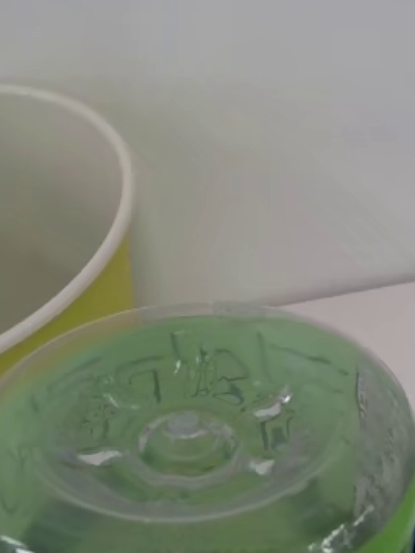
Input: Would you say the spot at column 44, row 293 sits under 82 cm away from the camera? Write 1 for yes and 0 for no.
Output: 1
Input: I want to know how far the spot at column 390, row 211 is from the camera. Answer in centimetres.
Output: About 48.4 cm
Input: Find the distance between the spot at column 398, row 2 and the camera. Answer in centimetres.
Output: About 36.0 cm
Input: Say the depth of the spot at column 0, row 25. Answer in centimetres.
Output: About 32.3 cm
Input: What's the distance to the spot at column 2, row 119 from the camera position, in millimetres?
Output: About 345 mm
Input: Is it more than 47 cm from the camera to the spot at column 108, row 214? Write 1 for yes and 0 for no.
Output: 0
